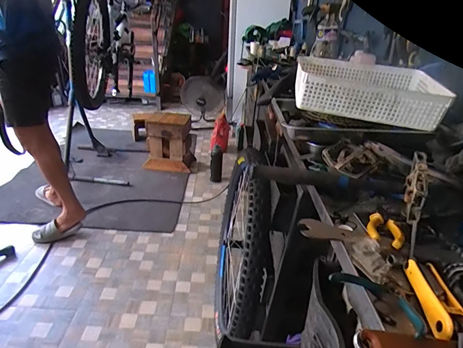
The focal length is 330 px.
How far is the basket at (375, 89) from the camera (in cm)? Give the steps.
Endpoints: (295, 79), (451, 105)
Real span ≈ 39.6 cm
Span in pixels = √((451 − 295)² + (105 − 79)²) = 158 px
Depth = focal length × real span / span in pixels = 330 × 39.6 / 158 = 82.7 cm
